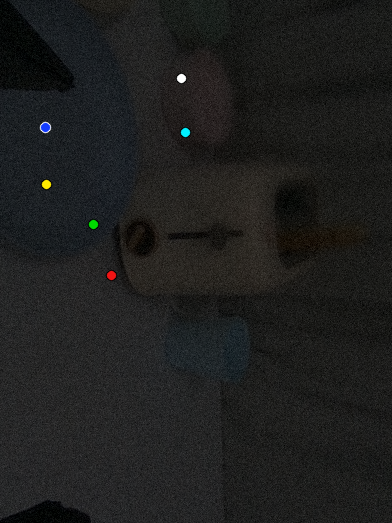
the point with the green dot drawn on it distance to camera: 48 cm
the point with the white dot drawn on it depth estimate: 59 cm
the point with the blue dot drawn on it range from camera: 44 cm
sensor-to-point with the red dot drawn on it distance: 53 cm
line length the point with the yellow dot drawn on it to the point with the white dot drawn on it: 24 cm
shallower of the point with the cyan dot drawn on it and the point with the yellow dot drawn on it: The point with the yellow dot drawn on it
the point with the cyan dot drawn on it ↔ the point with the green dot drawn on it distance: 20 cm
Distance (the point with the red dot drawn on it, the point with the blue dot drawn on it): 17 cm
